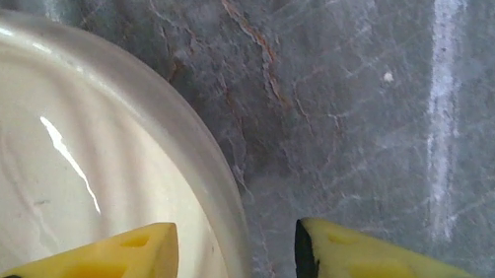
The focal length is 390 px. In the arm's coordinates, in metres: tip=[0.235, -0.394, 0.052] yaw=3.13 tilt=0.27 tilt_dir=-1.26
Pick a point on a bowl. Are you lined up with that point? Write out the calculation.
Bowl: at (59, 146)
Spot straight below the gripper: (244, 178)
Error right in the picture ≈ -0.059 m
Error up in the picture ≈ 0.012 m
Picture right, in the arm's axes = (cos(yaw), sin(yaw)) = (cos(3.13), sin(3.13)) = (-1.000, 0.012)
Picture up, in the arm's axes = (-sin(yaw), cos(yaw)) = (-0.012, -1.000)
Move = error right * picture right + error up * picture up = -0.059 * (-1.000, 0.012) + 0.012 * (-0.012, -1.000) = (0.059, -0.013) m
Target = tip + move = (0.235, -0.394) + (0.059, -0.013) = (0.294, -0.407) m
Length of the move = sqrt(0.059^2 + (-0.013)^2) = 0.060 m
Lined up (within 0.02 m)? 0.060 >= 0.02, so no
